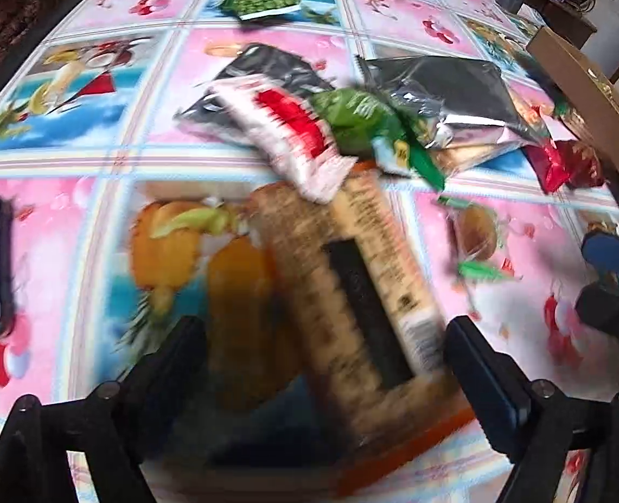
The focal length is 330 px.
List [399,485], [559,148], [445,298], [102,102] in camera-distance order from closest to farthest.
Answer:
1. [399,485]
2. [445,298]
3. [102,102]
4. [559,148]

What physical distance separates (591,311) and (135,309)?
0.595 ft

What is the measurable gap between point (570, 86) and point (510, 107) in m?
0.190

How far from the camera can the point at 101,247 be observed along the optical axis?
0.436 feet

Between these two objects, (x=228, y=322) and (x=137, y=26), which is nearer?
(x=228, y=322)

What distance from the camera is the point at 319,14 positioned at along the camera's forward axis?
247mm

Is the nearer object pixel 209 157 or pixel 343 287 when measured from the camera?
pixel 343 287

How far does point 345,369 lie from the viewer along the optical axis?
0.108 meters

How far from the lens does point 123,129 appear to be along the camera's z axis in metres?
0.162

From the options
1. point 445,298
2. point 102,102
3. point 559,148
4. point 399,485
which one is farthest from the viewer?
point 559,148

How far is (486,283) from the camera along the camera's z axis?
0.507 feet

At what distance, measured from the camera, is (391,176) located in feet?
0.572

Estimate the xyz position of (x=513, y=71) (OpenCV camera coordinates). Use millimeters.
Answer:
(220, -192, 272)

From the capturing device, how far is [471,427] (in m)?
0.119

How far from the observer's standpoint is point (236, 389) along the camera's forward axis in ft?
0.388

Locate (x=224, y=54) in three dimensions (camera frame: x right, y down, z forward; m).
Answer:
(-0.062, -0.138, 0.201)

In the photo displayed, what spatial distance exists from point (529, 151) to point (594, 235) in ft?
0.357

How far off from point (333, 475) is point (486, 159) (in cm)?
19.1

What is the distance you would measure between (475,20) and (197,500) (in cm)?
53.1

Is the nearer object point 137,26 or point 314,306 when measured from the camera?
point 314,306

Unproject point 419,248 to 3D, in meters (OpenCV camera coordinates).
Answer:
(0.054, -0.001, 0.158)

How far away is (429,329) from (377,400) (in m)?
0.034

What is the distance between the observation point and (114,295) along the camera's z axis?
4.93 inches
